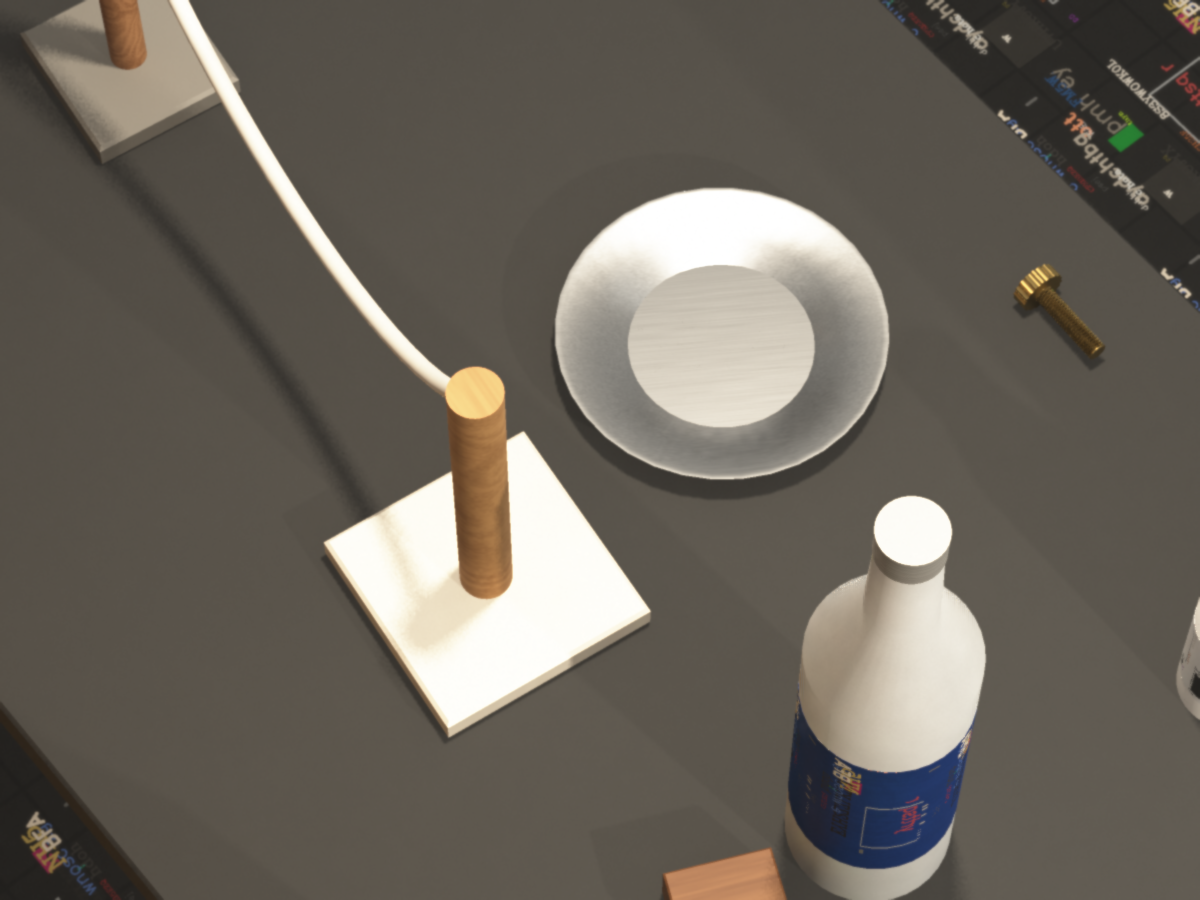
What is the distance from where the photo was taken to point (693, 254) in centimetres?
193.8

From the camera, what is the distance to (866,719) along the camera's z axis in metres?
1.621

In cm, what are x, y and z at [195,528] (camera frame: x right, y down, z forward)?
(-19.2, 3.7, 187.7)

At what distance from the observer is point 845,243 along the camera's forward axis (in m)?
1.928

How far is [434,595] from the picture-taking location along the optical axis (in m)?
1.844

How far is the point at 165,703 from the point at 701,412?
29.2 cm

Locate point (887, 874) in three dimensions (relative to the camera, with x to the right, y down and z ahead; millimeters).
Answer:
(128, 189, 1761)

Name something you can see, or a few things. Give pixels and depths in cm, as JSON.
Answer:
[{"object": "bolt", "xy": [1047, 297], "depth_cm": 191.6}, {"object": "bottle", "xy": [884, 715], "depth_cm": 161.7}]

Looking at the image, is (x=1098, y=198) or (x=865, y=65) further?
(x=1098, y=198)

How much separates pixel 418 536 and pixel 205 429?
0.124 m

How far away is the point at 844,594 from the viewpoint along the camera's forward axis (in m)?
1.623

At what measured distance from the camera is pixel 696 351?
1.916m

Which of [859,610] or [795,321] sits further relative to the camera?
[795,321]

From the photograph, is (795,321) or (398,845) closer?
(398,845)

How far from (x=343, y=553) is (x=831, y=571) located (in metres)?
0.230

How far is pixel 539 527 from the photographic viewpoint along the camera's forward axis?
1.860m

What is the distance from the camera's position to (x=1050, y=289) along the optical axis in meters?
1.918

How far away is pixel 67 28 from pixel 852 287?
418 mm
